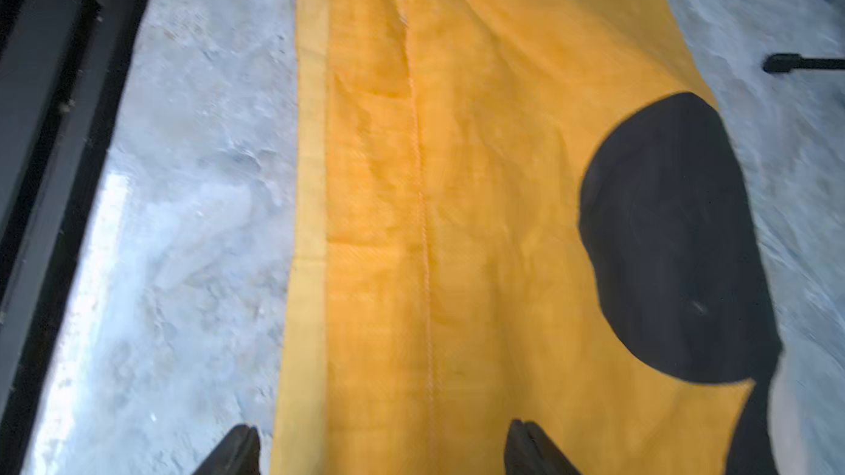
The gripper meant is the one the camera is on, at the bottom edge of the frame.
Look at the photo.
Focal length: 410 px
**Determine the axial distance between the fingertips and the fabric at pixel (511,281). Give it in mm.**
Still 90 mm.

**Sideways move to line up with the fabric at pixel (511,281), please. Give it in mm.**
Estimate: 61 mm to the right.

